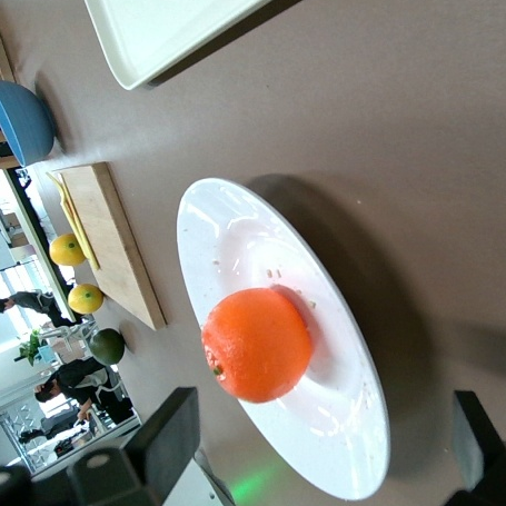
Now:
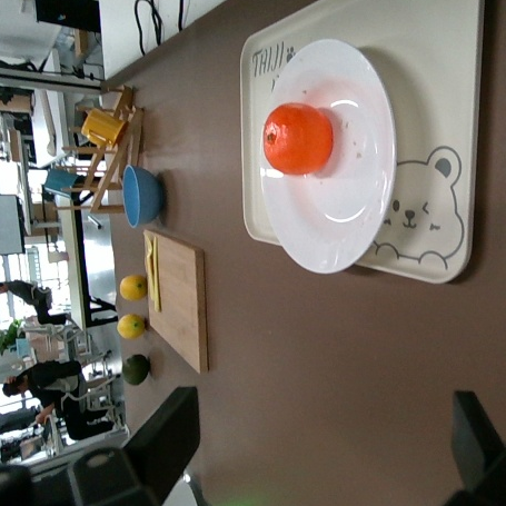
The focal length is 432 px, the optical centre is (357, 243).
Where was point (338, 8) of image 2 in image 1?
out of view
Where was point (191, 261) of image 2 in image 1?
[95, 183]
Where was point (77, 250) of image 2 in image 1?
[39, 239]
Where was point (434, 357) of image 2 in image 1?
[487, 133]
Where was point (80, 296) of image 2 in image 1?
[57, 284]
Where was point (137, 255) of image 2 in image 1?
[63, 211]
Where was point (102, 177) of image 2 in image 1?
out of view
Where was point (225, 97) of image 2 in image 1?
out of view
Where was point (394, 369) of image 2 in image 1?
[399, 209]
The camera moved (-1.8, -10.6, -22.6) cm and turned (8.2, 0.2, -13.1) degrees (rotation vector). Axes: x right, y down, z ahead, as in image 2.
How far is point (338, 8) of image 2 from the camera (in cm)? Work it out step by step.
In image 1: out of view, so can't triangulate
Estimated depth ≈ 42.9 cm
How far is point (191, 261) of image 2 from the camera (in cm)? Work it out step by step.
In image 1: (95, 183)
Lens distortion: small
Corrected for the turn = (95, 183) rotated by (-8.2, -0.2, 13.1) degrees = (111, 188)
Parallax in x = 111 − 191 = -80 px
Pixels from centre = 111 − 357 = -246 px
Depth = (focal length × move right − pixels from centre × move ahead) ÷ parallax = (432 × (-1.8) − (-246) × (-22.6)) ÷ (-80) = (-777.6 − 5559.6) ÷ (-80) = -6337.2 ÷ (-80) = 79.2 cm
